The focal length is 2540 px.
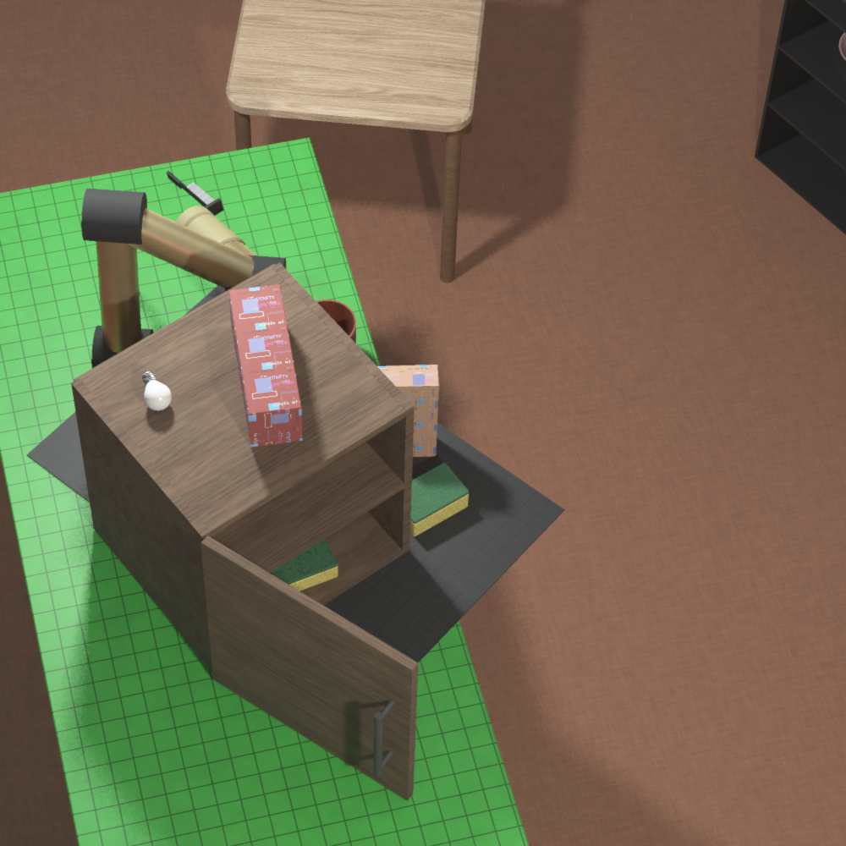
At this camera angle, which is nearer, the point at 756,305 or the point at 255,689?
the point at 255,689

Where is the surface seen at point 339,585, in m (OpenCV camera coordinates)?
(-0.119, 0.233, 3.636)

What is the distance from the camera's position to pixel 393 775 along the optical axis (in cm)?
342.0

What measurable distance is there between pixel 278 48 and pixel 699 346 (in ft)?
3.163

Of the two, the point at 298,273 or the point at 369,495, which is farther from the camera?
the point at 298,273

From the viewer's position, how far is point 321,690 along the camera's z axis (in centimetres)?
336.7

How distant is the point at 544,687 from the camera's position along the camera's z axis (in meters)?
4.347

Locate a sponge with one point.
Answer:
(436, 498)

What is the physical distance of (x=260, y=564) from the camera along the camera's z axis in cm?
345.0

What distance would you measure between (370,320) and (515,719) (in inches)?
34.90

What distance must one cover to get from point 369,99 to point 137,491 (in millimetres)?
1310

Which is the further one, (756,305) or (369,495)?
(756,305)

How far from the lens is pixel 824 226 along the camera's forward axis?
4952 millimetres

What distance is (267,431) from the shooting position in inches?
131.00

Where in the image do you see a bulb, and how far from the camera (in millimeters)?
(156,392), 3355 millimeters

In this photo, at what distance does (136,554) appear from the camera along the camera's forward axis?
3.576 m

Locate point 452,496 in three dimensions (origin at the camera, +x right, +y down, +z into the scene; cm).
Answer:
(4.2, 10.6, 369.7)

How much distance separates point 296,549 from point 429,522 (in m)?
0.295

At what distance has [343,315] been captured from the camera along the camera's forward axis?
386.0 centimetres
